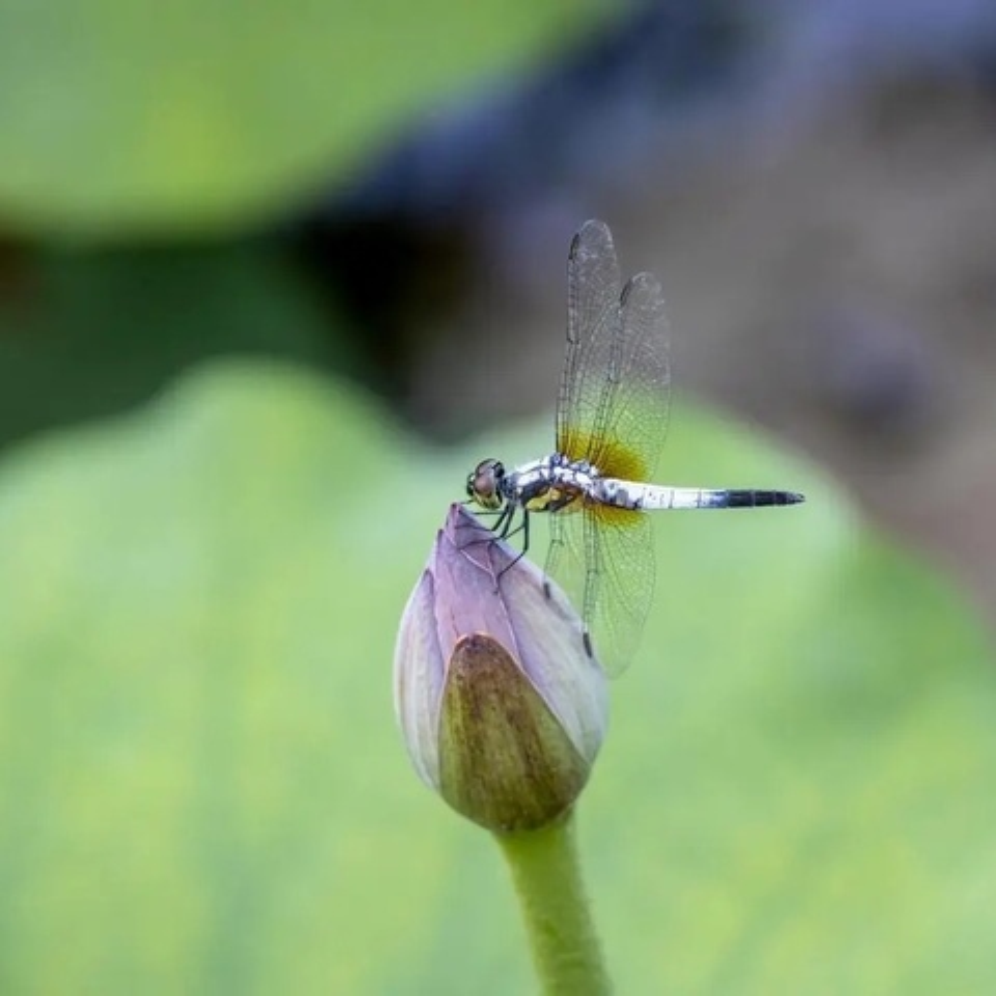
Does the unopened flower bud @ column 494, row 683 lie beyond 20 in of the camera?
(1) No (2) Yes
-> 1
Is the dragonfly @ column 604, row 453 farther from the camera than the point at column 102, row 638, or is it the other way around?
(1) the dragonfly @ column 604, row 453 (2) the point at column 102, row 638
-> 2
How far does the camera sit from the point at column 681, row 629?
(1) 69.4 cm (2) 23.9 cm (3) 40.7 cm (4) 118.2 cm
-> 3
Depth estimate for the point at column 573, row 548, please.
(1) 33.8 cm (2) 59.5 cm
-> 1
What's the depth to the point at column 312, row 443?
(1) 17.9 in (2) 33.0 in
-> 1
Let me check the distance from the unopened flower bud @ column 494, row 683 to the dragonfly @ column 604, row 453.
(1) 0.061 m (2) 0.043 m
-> 1
